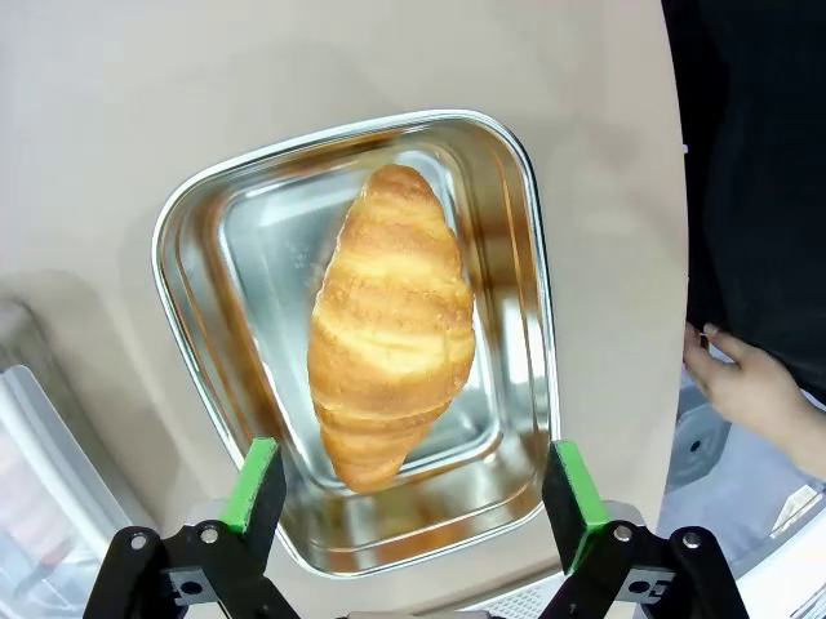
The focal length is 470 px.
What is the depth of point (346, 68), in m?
0.171
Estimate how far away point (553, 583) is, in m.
0.319
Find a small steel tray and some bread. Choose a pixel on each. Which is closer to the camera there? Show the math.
Small steel tray: at (271, 234), depth ≈ 18.6 cm
Bread: at (391, 324), depth ≈ 16.1 cm
Comparison: 16.1 < 18.6
Closer to the camera: bread
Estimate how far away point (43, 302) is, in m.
0.172
